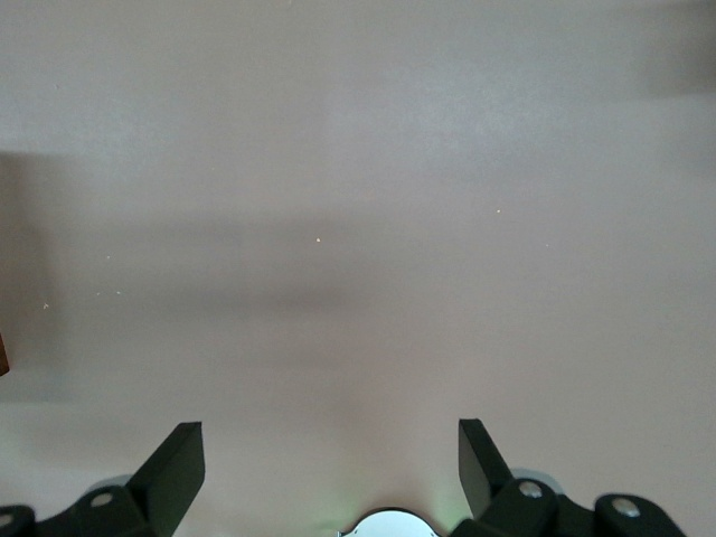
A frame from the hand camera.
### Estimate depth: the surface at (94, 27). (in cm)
55.5 cm.

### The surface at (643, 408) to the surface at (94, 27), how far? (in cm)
92.9 cm.

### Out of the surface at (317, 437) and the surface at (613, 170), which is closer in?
The surface at (613, 170).

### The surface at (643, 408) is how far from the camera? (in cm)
63.7 cm.

